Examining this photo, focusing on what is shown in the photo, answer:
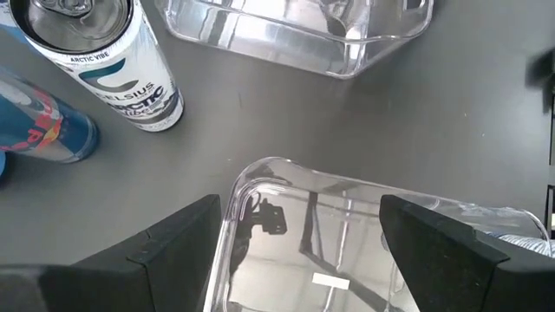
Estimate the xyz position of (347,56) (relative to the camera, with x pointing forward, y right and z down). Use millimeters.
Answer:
(332, 80, -121)

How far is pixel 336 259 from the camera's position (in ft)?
0.983

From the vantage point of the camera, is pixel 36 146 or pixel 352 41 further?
pixel 352 41

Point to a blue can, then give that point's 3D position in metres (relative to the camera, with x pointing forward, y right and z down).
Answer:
[43, 130], at (0.202, -0.171, -0.021)

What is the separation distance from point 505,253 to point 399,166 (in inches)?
10.93

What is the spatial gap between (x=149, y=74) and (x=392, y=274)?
11.99 inches

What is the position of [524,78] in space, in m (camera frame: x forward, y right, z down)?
(0.371, 0.326, -0.107)

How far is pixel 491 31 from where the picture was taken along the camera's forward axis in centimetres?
37.2

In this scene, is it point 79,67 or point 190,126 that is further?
point 190,126

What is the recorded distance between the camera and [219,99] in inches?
11.87

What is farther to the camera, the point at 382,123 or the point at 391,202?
the point at 382,123

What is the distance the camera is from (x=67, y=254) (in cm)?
25.9

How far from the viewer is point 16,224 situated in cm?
25.5

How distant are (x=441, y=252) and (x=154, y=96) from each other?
204mm

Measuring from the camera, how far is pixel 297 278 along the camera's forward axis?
0.953ft

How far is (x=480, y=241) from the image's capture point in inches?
2.69

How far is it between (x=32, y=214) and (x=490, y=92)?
530 mm

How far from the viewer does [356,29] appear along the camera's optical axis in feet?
1.112

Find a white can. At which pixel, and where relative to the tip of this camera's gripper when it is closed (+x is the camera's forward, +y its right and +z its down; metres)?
(114,60), offset (0.038, -0.098, -0.072)
